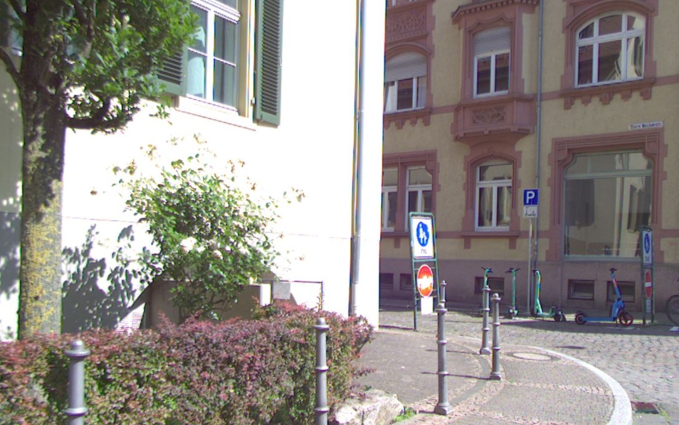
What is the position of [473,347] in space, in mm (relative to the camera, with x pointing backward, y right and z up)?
(-8726, 1903, -1838)

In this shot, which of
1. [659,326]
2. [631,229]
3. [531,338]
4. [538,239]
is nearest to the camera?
[531,338]

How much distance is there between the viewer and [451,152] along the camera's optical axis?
63.4ft

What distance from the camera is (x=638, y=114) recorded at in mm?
16167

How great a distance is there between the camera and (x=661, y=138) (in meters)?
15.8

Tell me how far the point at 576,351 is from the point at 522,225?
8466 mm

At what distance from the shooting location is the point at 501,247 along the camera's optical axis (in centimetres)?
1810

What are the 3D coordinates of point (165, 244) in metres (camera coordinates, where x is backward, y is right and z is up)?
(-5.23, -1.43, -0.26)

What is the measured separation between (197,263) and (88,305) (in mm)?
1914

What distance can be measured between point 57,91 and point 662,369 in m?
7.75

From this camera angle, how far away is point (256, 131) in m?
8.57

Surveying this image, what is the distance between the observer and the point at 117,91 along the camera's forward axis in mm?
4381

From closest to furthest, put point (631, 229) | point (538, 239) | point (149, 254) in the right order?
1. point (149, 254)
2. point (538, 239)
3. point (631, 229)

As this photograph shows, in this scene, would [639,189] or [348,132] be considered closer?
[348,132]

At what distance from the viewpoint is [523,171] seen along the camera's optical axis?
17895 mm

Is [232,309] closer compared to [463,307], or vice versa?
[232,309]

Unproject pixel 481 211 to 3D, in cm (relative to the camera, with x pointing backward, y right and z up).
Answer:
(-2240, 510, 3)

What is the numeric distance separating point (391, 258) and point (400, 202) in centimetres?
177

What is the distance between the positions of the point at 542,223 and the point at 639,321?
4.14 m

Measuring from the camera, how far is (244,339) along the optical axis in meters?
3.67

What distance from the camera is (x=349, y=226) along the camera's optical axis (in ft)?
33.5

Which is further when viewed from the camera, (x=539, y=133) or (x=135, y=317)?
(x=539, y=133)

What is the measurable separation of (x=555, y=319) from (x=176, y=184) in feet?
35.3
